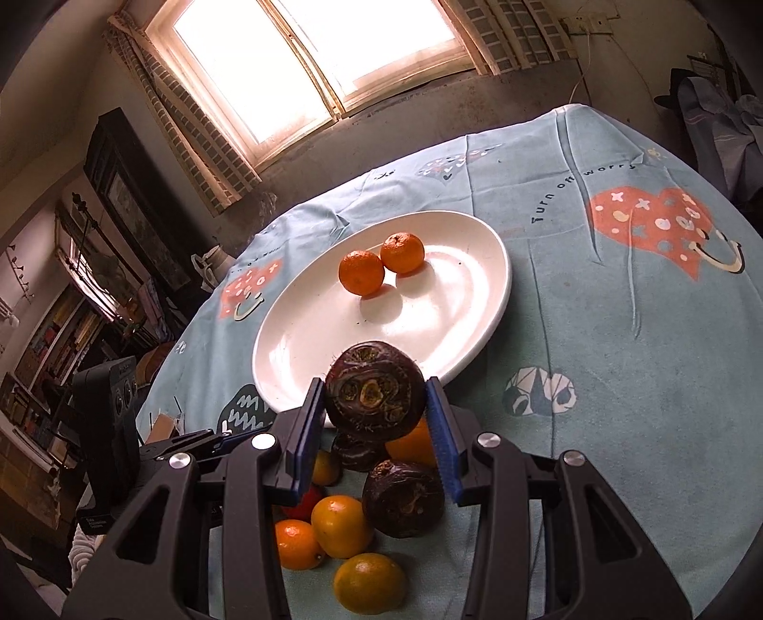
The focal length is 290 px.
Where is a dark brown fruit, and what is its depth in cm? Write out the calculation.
Position in the image: (375, 386)
Edge pixels: (375, 341), (375, 441)
Size in the image = 441 − 341 = 100 px
True size ≈ 4.2 cm
Depth = focal length × true size / size in the image = 290 × 4.2 / 100 = 12.2 cm
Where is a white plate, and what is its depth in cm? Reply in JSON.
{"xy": [441, 313], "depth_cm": 23.8}
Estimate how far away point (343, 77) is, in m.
0.83
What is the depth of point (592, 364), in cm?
13.9
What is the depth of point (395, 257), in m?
0.28
